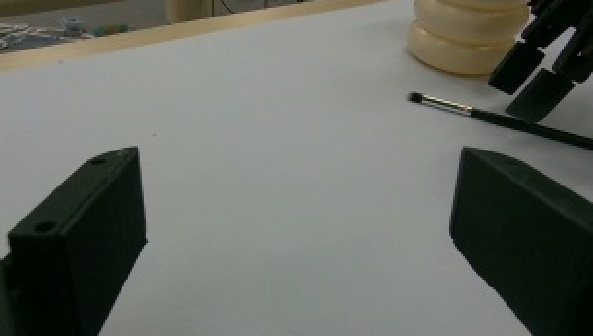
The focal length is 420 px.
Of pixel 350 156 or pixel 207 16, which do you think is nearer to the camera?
pixel 350 156

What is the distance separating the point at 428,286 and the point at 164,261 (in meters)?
0.14

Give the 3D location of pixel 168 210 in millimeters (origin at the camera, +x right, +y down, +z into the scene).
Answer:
(-78, 26, 252)

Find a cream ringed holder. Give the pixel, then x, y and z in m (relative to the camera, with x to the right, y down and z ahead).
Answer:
(473, 12), at (0.157, -0.139, 0.380)

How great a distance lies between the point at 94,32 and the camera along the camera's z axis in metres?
1.97

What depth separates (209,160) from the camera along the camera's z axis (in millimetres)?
293

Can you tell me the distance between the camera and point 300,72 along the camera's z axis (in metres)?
0.41

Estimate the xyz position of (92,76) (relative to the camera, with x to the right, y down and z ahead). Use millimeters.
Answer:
(-188, -84, 371)

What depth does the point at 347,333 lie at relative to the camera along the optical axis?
8.03 inches

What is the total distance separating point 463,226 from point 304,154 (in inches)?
8.08

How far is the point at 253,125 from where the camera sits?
0.33 metres

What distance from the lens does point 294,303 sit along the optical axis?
0.21m

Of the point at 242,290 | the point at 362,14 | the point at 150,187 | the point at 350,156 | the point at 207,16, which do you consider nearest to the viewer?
the point at 242,290

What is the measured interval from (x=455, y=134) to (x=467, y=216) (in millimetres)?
256

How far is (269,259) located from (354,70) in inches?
9.82

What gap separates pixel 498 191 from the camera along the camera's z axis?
0.300 ft

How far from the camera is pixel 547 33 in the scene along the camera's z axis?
1.079ft

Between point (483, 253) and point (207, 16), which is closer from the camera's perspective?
point (483, 253)
